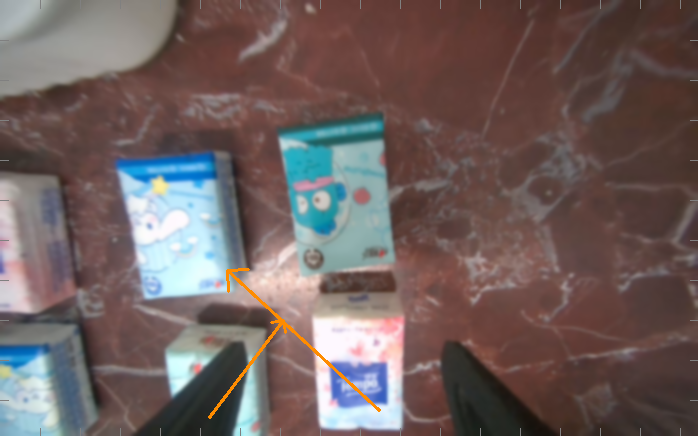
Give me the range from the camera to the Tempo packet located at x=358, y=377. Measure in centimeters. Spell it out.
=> Fourteen centimetres.
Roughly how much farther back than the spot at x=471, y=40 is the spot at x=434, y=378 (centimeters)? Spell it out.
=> Four centimetres.
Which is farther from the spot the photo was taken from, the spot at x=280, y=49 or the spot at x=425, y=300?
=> The spot at x=425, y=300.
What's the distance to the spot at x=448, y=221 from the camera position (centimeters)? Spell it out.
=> Fifteen centimetres.
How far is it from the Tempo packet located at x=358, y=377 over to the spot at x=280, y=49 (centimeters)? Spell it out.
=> Eighteen centimetres.
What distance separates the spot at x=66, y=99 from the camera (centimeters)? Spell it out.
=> Fifteen centimetres.
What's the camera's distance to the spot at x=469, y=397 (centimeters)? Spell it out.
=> Eight centimetres.
